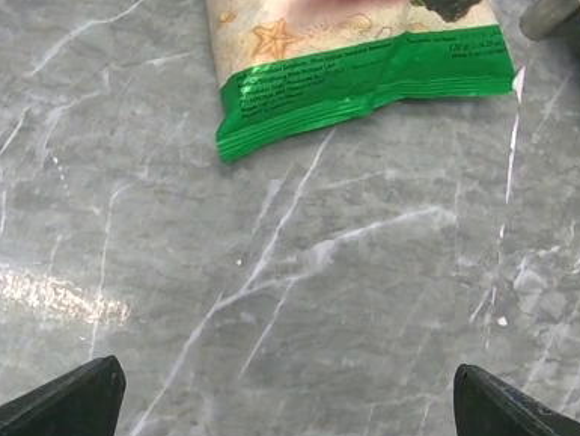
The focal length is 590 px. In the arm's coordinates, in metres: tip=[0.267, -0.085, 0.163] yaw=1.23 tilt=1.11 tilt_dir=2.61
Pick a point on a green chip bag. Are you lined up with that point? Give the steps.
Green chip bag: pixel (332, 29)
Where the gripper would land, going straight down: (182, 394)
Offset right in the picture ≈ 0.049 m
Offset up in the picture ≈ 0.170 m
Picture right, in the arm's axes = (cos(yaw), sin(yaw)) = (cos(1.23), sin(1.23)) = (0.334, 0.942)
Picture up, in the arm's axes = (-sin(yaw), cos(yaw)) = (-0.942, 0.334)
Move = offset right × picture right + offset up × picture up = 0.049 × (0.334, 0.942) + 0.170 × (-0.942, 0.334) = (-0.144, 0.103) m
Target = tip + move = (0.267, -0.085) + (-0.144, 0.103) = (0.123, 0.018) m
Length of the move = √((-0.144)² + 0.103²) = 0.177 m
Lined up (within 0.02 m)? 0.177 ≥ 0.02, so no
